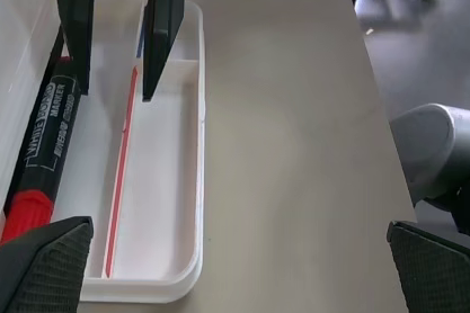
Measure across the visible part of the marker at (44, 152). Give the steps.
Physical size ≈ 1.9 cm
Edge pixels: (24, 148), (65, 158)
Size in pixels = √((65 - 24)² + (158 - 148)²) = 42 px
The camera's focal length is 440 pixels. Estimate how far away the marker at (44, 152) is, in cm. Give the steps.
Distance = focal length × physical size / size in pixels = 440 × 1.9 / 42 = 19.9 cm
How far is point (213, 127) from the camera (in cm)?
24.0
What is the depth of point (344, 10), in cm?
31.5
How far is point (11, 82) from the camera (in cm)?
22.3
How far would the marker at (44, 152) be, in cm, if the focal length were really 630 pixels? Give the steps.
Distance = focal length × physical size / size in pixels = 630 × 1.9 / 42 = 28.5 cm
